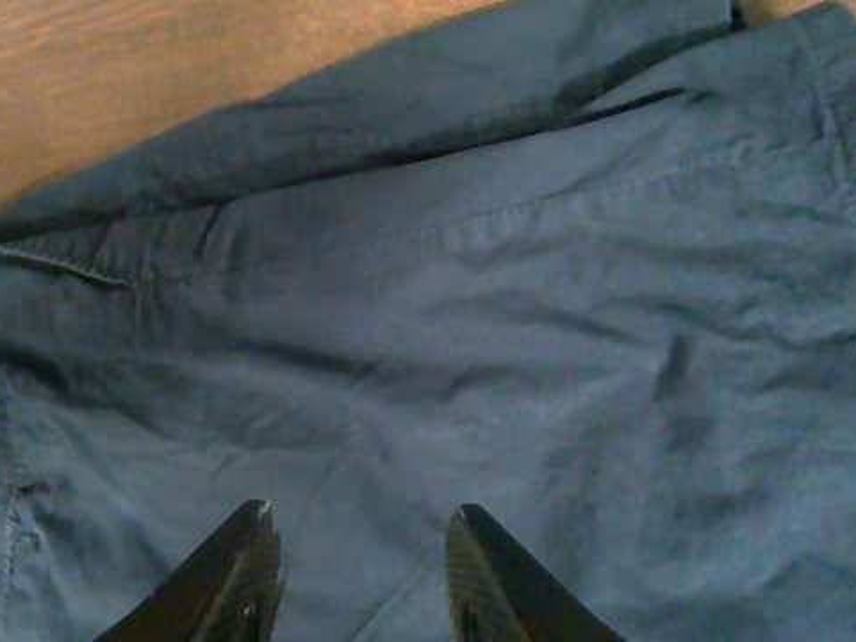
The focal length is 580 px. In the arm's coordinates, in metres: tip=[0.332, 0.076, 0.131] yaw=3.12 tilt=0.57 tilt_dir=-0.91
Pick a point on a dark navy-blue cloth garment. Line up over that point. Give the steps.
Dark navy-blue cloth garment: pixel (512, 275)
Spot straight below the gripper: (503, 405)
Offset right in the picture ≈ 0.003 m
Offset up in the picture ≈ 0.054 m
Picture right, in the arm's axes = (cos(yaw), sin(yaw)) = (cos(3.12), sin(3.12)) = (-1.000, 0.022)
Picture up, in the arm's axes = (-sin(yaw), cos(yaw)) = (-0.022, -1.000)
Move = offset right · picture right + offset up · picture up = 0.003 · (-1.000, 0.022) + 0.054 · (-0.022, -1.000) = (-0.004, -0.054) m
New position = tip + move = (0.332, 0.076) + (-0.004, -0.054) = (0.328, 0.022) m
Distance to move = √((-0.004)² + (-0.054)²) = 0.054 m
Lined up before moving (within 0.02 m)? 0.054 ≥ 0.02, so no
